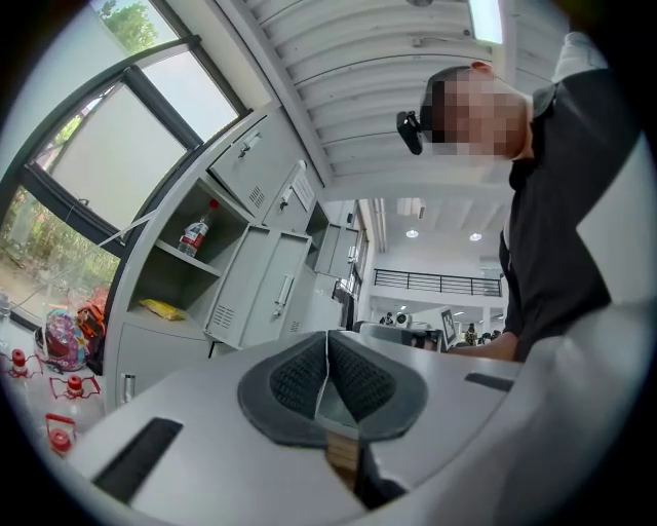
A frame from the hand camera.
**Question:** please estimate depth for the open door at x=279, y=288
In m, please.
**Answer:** 0.480

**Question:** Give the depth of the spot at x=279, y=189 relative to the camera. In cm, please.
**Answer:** 68.1

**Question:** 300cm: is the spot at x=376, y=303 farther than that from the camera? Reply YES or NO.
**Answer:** YES

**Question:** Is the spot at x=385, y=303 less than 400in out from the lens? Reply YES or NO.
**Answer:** YES

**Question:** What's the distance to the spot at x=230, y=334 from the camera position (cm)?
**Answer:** 43.9

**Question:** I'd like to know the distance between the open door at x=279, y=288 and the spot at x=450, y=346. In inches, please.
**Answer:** 17.9

